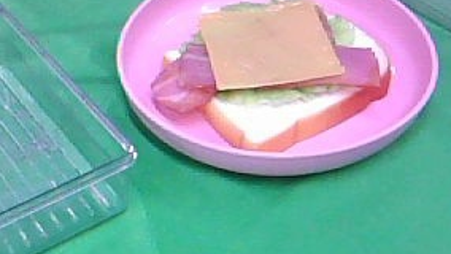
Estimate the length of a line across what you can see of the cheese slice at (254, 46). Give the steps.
Physical span ≈ 8.3 cm
Edges: (208, 53), (330, 36)
Apparent span = √((330 − 208)² + (53 − 36)²) = 123 px
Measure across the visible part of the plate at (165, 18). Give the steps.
Physical span ≈ 20.7 cm
Edges: (118, 68), (437, 68)
Apparent span = 437 − 118 = 319 px
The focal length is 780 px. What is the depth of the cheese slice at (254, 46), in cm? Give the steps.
Depth = focal length × physical span / apparent span = 780 × 8.3 / 123 = 52.6 cm
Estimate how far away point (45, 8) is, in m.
0.625
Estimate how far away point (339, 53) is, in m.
0.516
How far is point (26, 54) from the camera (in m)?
0.536
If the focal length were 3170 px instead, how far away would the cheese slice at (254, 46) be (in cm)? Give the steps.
Depth = focal length × physical span / apparent span = 3170 × 8.3 / 123 = 213.9 cm
